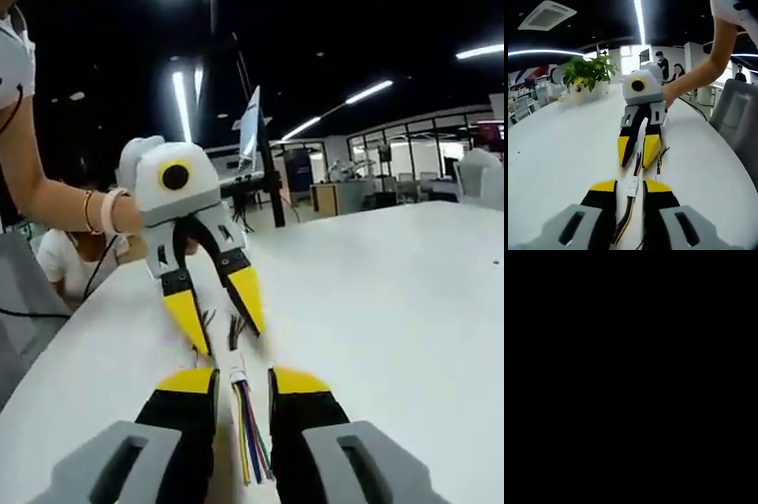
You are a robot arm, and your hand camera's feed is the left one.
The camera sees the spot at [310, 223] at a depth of 634 mm.
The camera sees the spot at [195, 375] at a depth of 91 mm.
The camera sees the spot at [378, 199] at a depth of 4253 mm.
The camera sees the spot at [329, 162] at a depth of 5439 mm.
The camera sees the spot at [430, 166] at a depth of 4028 mm.
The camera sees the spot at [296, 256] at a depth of 384 mm.
